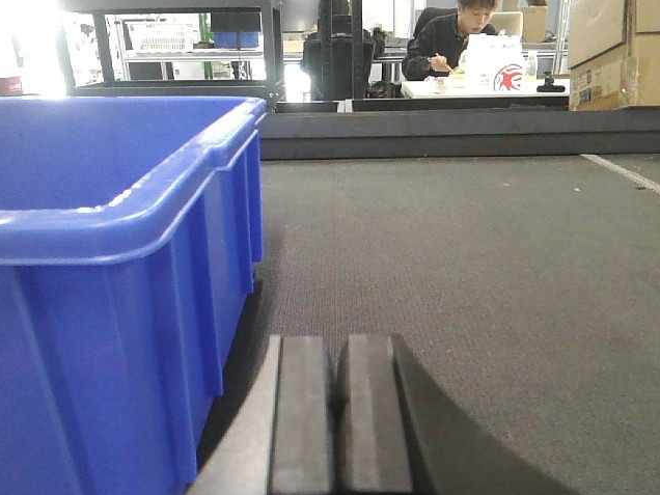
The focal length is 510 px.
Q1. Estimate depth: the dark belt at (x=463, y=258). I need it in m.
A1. 0.533m

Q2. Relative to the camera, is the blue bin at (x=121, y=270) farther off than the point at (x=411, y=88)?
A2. nope

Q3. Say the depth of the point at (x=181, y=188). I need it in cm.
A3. 20.9cm

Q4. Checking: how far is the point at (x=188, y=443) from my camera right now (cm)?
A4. 25.1cm

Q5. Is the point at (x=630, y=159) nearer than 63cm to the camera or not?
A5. nope

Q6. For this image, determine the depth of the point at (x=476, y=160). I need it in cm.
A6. 89.7cm

